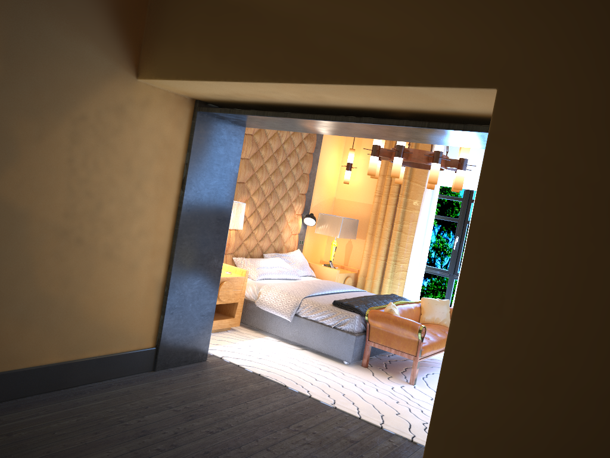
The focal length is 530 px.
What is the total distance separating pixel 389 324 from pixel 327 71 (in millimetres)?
3039

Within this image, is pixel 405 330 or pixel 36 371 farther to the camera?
pixel 405 330

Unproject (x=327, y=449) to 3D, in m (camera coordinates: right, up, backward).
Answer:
(0.15, -1.37, -3.47)

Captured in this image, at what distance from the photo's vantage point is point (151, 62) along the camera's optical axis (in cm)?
361

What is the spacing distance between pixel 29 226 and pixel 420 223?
5.28 meters

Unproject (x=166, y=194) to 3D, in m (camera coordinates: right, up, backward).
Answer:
(-1.07, 0.35, -4.09)

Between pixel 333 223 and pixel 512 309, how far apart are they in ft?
17.6

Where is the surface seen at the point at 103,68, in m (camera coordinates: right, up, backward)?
(-1.32, 1.13, -3.46)

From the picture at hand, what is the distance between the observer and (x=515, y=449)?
86.5 inches

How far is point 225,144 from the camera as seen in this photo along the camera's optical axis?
444cm

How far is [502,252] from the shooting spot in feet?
7.41

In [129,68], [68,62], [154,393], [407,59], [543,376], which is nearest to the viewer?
[543,376]

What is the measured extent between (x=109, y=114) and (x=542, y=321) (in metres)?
2.93

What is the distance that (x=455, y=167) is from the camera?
210 inches

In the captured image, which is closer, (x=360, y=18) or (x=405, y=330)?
(x=360, y=18)

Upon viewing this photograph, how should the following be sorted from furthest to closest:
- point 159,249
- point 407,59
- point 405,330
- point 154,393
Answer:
point 405,330
point 159,249
point 154,393
point 407,59

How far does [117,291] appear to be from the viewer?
389 cm

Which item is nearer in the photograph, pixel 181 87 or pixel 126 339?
pixel 181 87

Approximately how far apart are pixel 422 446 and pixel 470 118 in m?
2.30

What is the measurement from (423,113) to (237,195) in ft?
11.9

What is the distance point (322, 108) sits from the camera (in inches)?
139

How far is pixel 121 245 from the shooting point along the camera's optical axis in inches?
151

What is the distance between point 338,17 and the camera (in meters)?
2.77
